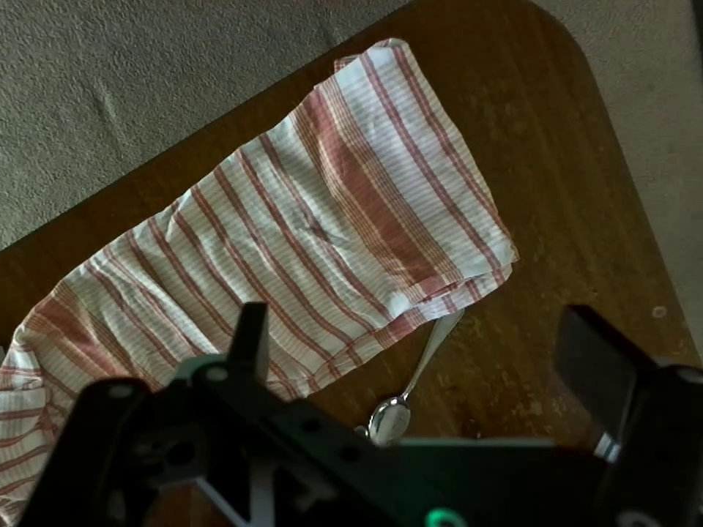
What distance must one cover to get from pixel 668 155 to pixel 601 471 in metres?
1.426

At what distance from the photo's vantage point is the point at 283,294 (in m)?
0.557

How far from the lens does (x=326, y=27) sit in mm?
1234

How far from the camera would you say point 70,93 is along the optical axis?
1.222 metres

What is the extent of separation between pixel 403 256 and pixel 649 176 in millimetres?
1024

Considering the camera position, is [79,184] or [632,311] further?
[79,184]

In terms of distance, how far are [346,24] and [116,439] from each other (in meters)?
1.284

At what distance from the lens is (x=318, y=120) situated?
1.690ft

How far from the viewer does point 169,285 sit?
54.6 centimetres

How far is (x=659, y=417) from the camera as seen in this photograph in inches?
3.92

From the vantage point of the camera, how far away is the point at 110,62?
1208mm

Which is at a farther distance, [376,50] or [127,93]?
[127,93]

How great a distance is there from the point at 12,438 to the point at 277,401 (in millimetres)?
608

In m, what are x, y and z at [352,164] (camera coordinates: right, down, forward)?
(0.000, -0.095, 0.516)

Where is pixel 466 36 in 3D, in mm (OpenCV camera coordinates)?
(106, -211, 512)

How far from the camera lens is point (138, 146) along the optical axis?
50.37 inches

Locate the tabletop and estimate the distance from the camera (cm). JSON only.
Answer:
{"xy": [575, 184], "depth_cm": 56.6}

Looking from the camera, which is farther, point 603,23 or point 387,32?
point 603,23
